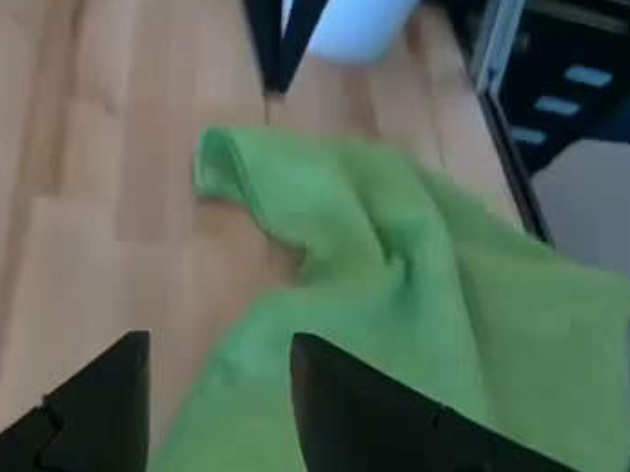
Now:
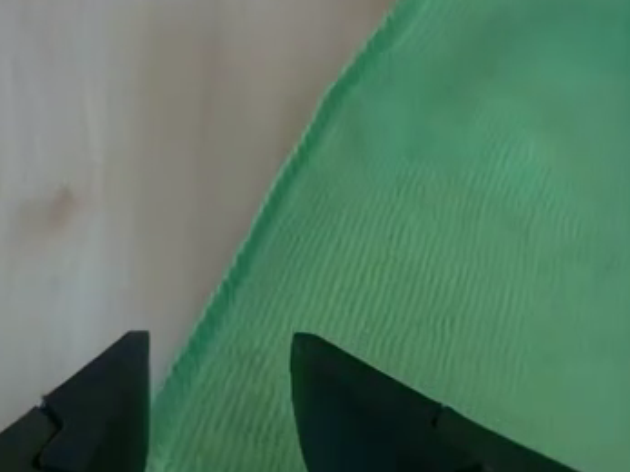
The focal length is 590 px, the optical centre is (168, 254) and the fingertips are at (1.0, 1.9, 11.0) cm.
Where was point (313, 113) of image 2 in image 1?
[205, 367]
